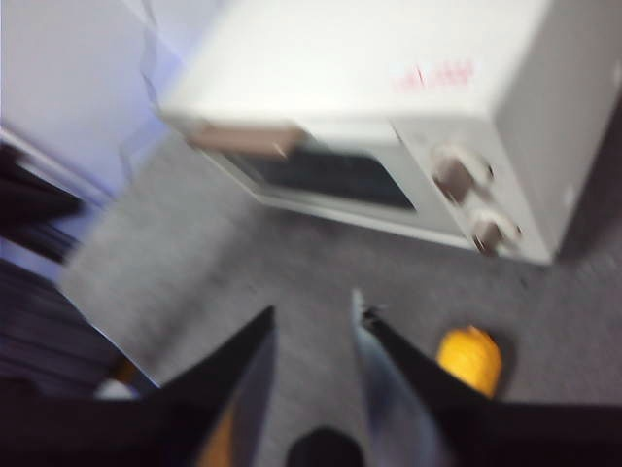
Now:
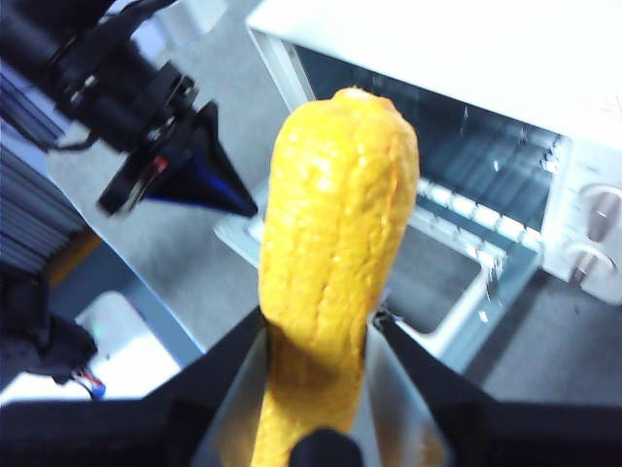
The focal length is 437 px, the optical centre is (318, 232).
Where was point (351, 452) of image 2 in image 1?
on the gripper
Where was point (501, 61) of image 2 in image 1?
[325, 69]
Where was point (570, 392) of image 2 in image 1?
[532, 371]
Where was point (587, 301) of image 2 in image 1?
[531, 270]
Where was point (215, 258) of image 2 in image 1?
[192, 325]
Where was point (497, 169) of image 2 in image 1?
hidden
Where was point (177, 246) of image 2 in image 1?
[161, 323]
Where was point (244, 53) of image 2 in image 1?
hidden
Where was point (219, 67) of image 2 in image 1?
[182, 153]
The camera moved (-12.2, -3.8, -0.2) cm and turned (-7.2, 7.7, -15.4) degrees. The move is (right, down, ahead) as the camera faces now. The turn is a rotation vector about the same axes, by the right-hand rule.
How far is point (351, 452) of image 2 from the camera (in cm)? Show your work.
Match in image 1: it moves with the camera, so can't triangulate
Depth by eye ≈ 9.2 cm
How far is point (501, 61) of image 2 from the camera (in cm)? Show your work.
Match in image 1: (325, 69)
Lens distortion: small
Without the rotation = (325, 69) rotated by (7.2, -7.7, 15.4) degrees = (319, 4)
Parallax in x = 319 − 501 = -182 px
Pixels from centre = 319 − 318 = 1 px
Depth = (focal length × move right − pixels from centre × move ahead) ÷ parallax = (437 × (-12.2) − 1 × (-0.2)) ÷ (-182) = (-5331.4 − (-0.2)) ÷ (-182) = -5331.2 ÷ (-182) = 29.3 cm
